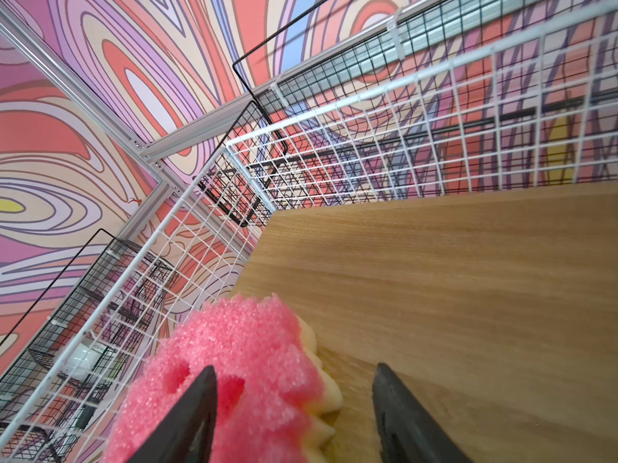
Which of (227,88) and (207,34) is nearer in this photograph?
(207,34)

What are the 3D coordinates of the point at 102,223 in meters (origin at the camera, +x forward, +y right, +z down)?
(0.570, -0.479, -0.018)

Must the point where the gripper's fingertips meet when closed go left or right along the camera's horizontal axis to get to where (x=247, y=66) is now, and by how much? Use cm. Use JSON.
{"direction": "left", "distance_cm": 8.3}

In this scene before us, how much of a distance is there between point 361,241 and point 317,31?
0.27m

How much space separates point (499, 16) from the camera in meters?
0.22

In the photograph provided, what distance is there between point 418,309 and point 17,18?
78.6 cm

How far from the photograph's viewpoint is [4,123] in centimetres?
44.6

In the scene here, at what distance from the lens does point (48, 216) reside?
496 millimetres

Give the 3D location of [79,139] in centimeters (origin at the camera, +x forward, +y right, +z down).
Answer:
(53.4, -50.5, -18.9)

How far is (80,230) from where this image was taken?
1.762 feet

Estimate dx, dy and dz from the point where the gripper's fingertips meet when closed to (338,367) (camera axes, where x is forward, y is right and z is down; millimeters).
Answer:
(32, 21, 11)

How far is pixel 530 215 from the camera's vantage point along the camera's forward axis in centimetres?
12.9

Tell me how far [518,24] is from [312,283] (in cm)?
27.6

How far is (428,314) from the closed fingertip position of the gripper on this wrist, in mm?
69

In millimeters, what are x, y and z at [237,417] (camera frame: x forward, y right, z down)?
(89, -25, 61)

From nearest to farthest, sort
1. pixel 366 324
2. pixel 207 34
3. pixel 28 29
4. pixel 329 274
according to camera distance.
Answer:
pixel 366 324, pixel 329 274, pixel 207 34, pixel 28 29

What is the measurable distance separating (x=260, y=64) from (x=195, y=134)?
19.9cm

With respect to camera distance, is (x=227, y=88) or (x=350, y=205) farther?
(x=227, y=88)

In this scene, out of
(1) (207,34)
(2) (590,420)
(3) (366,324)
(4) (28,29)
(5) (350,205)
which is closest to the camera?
(2) (590,420)

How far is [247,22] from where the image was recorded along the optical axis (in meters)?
0.33

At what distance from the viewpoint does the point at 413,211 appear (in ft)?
0.53

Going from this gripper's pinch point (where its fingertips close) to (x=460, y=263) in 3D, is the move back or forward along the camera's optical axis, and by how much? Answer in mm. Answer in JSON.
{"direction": "forward", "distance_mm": 36}

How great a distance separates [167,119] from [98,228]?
0.29m

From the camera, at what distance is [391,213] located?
169 millimetres

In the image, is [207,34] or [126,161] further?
[126,161]

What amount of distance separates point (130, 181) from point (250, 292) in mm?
609

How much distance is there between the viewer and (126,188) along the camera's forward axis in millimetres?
608
